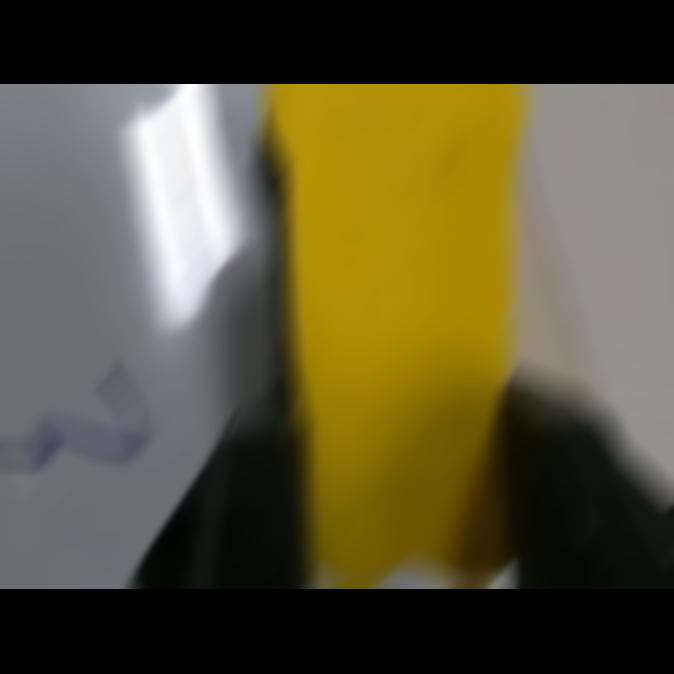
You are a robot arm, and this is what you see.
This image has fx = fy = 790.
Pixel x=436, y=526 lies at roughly 9.3 cm from the camera.
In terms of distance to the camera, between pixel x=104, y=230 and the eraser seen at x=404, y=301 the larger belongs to pixel x=104, y=230.
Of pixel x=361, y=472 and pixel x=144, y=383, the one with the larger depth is pixel x=144, y=383.
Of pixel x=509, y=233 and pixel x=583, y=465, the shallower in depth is pixel x=583, y=465.
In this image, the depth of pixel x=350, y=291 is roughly 9.2 cm.
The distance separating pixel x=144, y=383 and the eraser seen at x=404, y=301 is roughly 6.7 cm.
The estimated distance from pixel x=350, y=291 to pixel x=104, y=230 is 7.3 cm.
